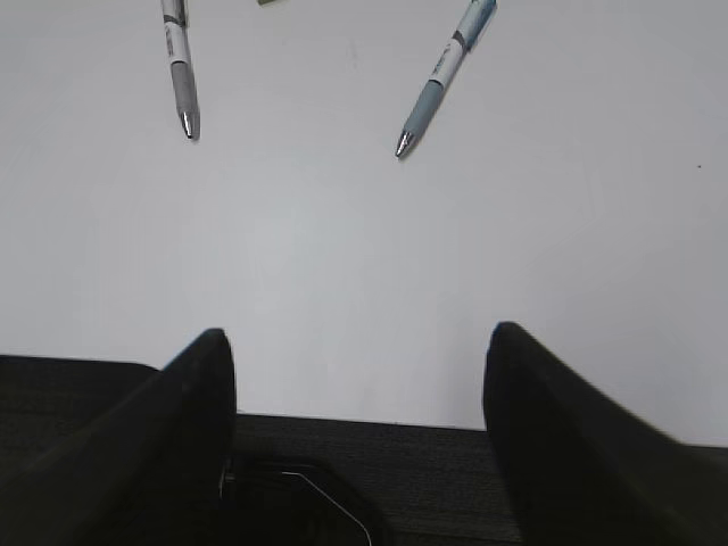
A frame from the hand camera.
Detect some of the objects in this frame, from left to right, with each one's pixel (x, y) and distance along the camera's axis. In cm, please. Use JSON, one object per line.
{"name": "gray and white pen", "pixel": [183, 102], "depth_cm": 35.9}
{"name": "gray and white pen", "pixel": [468, 25], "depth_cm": 36.1}

